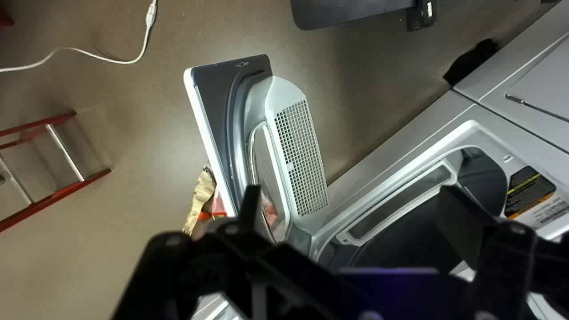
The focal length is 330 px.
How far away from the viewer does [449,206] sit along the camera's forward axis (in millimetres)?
147

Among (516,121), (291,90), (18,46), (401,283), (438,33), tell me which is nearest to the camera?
(401,283)

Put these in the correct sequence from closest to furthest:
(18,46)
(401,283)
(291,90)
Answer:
(401,283)
(291,90)
(18,46)

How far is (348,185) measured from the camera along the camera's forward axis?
1145mm

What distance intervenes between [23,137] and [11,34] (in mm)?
493

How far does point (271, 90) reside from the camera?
2.672 feet

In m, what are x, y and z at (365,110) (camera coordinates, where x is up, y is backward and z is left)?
(0.195, -1.262, -0.303)

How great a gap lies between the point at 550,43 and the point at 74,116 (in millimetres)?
1816

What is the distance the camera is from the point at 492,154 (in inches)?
26.94

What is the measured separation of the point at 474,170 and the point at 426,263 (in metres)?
0.346

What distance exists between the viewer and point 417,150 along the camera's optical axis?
0.932 meters

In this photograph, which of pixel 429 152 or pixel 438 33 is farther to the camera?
pixel 438 33

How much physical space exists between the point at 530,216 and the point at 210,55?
116.9 centimetres

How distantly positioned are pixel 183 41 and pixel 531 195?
1246 mm

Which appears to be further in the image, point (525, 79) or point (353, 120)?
point (353, 120)

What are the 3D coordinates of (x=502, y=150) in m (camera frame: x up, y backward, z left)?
(0.022, -0.666, -0.440)

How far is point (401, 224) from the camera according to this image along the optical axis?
1.032 meters

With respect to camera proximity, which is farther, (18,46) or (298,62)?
(18,46)

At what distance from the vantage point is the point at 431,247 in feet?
3.385

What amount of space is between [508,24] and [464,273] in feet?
3.120

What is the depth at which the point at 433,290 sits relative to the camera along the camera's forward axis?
0.290 ft

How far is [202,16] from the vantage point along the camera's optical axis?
1.259 m

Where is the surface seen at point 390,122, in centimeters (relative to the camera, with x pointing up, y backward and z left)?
(14.9, -126.2, -40.0)
